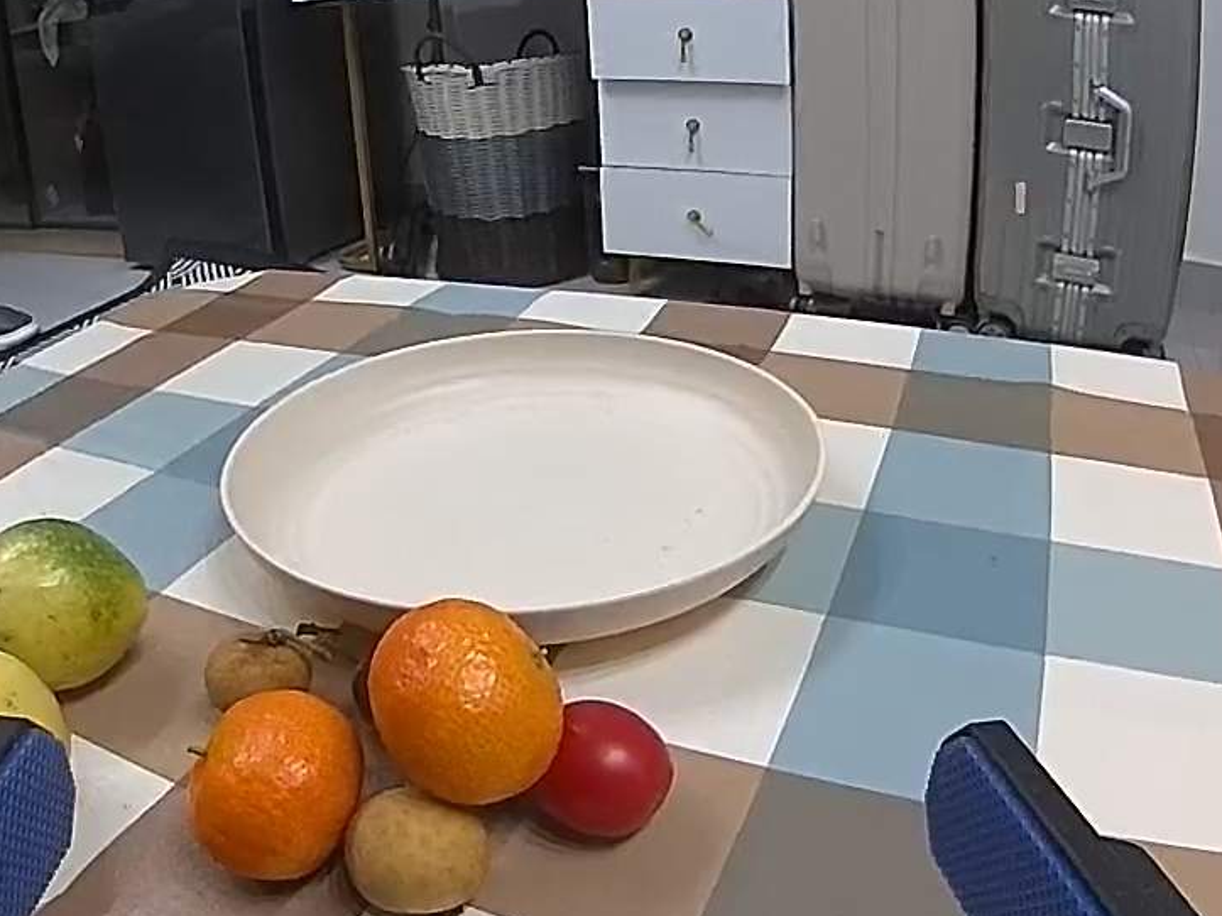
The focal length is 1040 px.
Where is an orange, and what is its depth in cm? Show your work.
Pixel: (465, 697)
Endpoints: (409, 612), (520, 791)
Size in the image = √((520 - 409)² + (791 - 612)²) = 211 px
True size ≈ 4.9 cm
Distance = focal length · true size / size in the image = 1040 · 4.9 / 211 = 24.2 cm
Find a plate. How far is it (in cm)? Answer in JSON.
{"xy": [587, 484], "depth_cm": 42.7}
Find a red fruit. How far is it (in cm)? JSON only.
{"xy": [605, 781], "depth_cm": 24.5}
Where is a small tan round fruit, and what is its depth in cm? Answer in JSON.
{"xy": [418, 857], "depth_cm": 22.5}
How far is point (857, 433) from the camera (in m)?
0.454
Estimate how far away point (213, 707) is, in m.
0.318
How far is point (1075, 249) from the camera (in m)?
1.669
